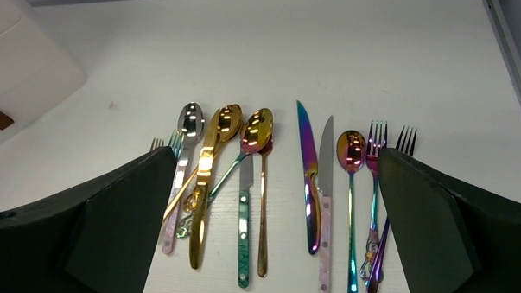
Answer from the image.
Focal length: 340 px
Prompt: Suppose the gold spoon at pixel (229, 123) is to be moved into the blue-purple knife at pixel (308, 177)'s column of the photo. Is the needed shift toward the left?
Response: no

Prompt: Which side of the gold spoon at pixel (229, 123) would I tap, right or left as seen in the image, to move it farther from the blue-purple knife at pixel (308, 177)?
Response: right

